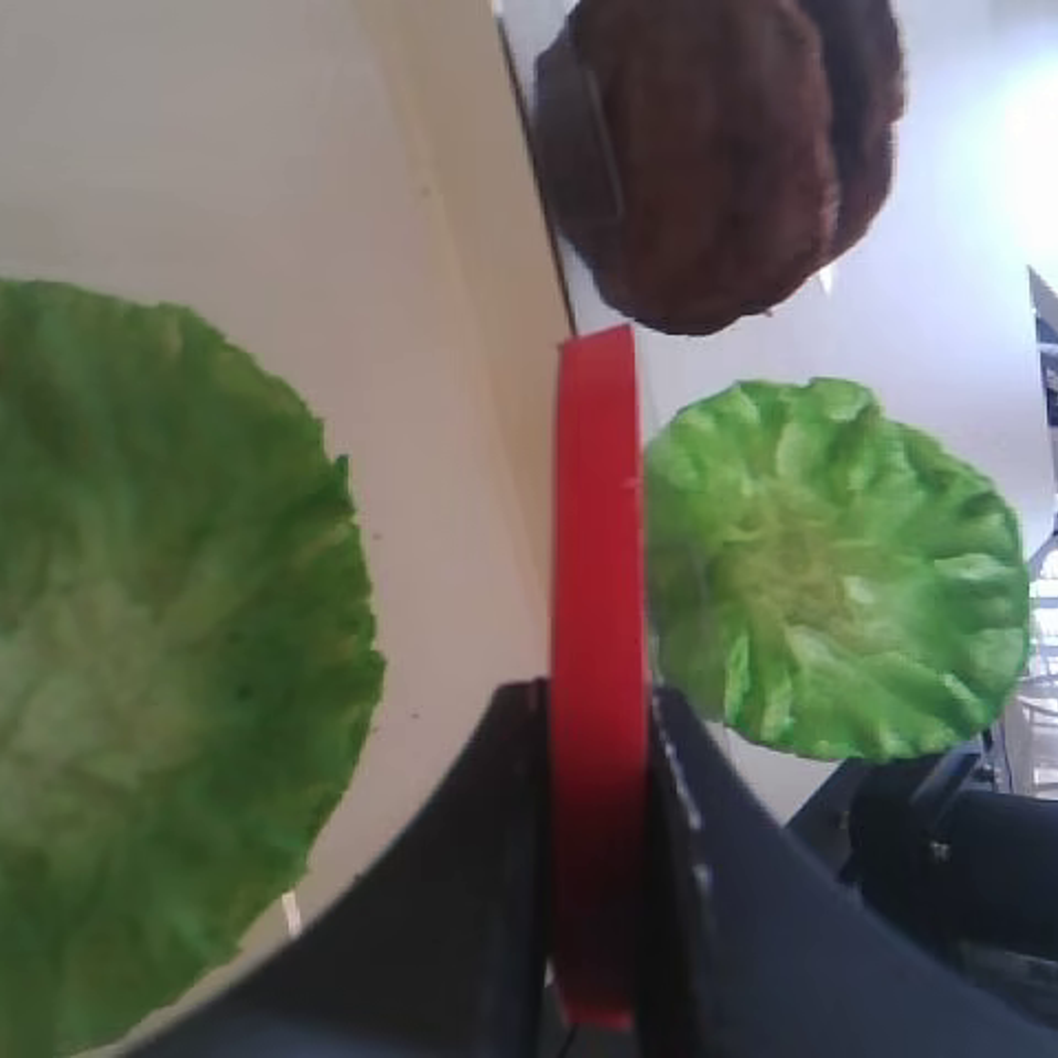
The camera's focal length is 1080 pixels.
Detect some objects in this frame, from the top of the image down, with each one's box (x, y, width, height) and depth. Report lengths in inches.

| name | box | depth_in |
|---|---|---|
| brown burger patty | [536, 0, 359, 335] | 10.0 |
| green lettuce leaf | [646, 379, 383, 381] | 12.1 |

